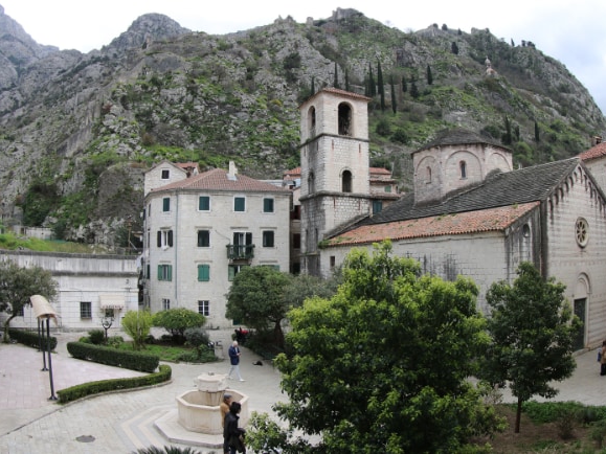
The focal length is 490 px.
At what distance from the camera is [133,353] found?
2183 cm

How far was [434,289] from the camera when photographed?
8540 mm

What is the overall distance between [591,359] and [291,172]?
39132 mm

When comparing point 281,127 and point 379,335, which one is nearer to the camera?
point 379,335

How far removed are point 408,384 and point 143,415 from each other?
34.0 feet

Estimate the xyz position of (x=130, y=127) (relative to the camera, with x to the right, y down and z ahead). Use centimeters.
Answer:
(-2390, -1386, 6886)

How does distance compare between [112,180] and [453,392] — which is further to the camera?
[112,180]

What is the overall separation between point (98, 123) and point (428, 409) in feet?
237

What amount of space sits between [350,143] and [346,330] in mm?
25425

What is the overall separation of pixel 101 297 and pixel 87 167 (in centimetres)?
3541

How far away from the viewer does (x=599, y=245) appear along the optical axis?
22.7 meters

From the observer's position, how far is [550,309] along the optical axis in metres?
12.7

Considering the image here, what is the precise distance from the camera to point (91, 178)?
62.5 meters

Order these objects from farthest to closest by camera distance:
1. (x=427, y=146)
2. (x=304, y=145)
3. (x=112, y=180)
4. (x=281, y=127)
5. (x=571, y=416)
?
1. (x=281, y=127)
2. (x=112, y=180)
3. (x=304, y=145)
4. (x=427, y=146)
5. (x=571, y=416)

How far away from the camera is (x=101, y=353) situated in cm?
2264

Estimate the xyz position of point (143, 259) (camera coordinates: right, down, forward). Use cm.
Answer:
(-1327, 275, 4147)

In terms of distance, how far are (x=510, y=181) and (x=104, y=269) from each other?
25806mm

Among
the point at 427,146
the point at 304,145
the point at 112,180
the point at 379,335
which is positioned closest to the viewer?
the point at 379,335

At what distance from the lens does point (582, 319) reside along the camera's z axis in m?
21.9

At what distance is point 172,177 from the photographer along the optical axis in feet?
168

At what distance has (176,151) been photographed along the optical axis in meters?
66.3

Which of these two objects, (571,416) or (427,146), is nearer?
(571,416)

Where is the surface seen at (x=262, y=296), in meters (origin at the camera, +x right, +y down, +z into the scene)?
(-2.14, 3.65, 25.94)
